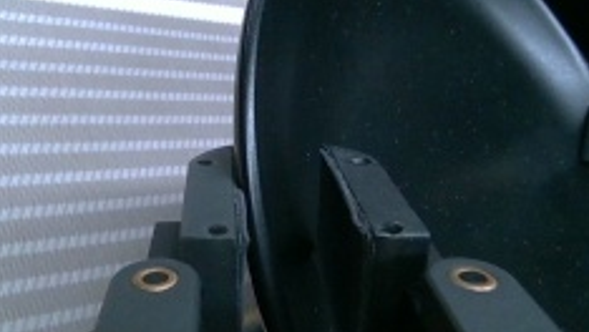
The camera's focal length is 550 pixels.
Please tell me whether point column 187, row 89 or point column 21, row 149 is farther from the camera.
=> point column 187, row 89
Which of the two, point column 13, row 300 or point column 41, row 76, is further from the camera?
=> point column 41, row 76
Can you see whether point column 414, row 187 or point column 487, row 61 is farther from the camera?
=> point column 487, row 61
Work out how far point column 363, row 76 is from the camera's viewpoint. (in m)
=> 0.176
